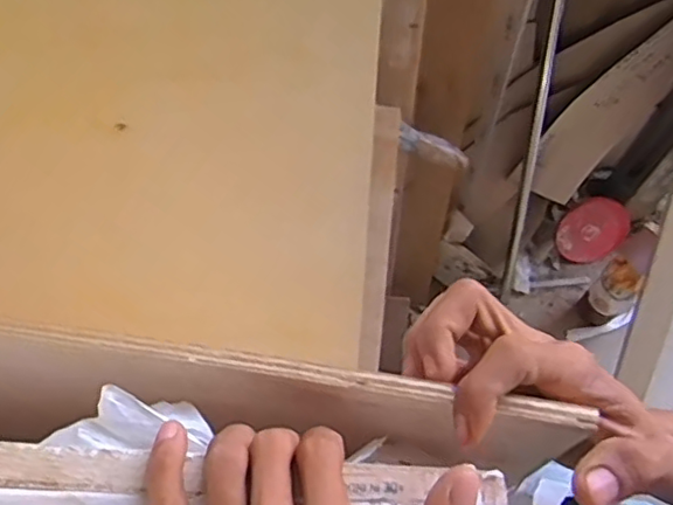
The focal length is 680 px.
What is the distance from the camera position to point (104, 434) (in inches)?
12.12

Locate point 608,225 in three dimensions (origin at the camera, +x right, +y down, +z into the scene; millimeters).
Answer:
(613, -62, 1528)

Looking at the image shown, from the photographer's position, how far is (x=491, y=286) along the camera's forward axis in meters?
1.499

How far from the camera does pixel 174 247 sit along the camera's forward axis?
1029mm

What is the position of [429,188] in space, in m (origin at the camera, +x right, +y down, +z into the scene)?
(0.189, -0.130, 1.378)

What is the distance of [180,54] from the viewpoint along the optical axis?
2.926 ft

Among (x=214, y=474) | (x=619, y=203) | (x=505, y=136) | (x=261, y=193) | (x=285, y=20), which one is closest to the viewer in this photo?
(x=214, y=474)

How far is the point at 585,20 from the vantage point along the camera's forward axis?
1.220 meters

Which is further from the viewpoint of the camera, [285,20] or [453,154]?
[453,154]

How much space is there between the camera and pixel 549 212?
153.3cm

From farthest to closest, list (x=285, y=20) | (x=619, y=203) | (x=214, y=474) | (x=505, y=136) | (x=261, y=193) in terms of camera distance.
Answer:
1. (x=619, y=203)
2. (x=505, y=136)
3. (x=261, y=193)
4. (x=285, y=20)
5. (x=214, y=474)

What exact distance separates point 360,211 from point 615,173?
805mm

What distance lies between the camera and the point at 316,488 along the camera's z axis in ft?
0.872

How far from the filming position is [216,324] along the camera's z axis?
1062 millimetres

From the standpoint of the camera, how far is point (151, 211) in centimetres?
100.5

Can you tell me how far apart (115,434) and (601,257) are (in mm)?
1441

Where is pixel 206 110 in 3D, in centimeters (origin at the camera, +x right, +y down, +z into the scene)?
(-18.1, -19.7, 94.1)

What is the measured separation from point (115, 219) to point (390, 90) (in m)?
0.455

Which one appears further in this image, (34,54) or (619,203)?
(619,203)

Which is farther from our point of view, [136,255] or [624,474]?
[136,255]

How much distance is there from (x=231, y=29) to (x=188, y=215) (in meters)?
0.288

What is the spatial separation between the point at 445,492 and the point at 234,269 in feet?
2.711

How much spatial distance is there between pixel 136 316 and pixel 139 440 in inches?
30.22
